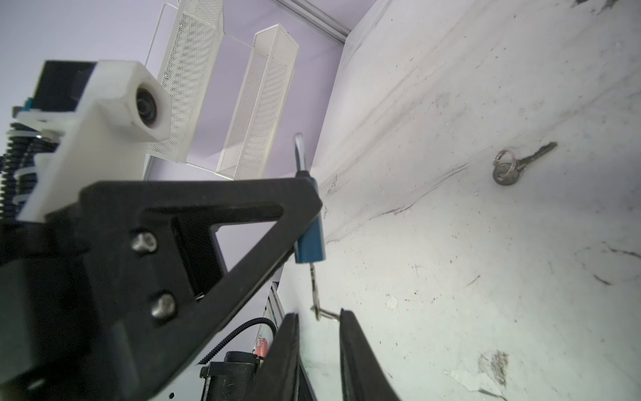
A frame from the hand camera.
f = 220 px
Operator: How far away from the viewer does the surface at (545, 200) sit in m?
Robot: around 0.149 metres
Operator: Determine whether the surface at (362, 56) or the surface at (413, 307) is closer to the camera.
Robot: the surface at (413, 307)
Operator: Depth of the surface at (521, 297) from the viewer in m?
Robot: around 0.147 metres
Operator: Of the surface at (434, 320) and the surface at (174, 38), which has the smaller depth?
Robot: the surface at (434, 320)
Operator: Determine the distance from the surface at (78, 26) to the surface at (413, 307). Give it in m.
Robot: around 0.788 metres
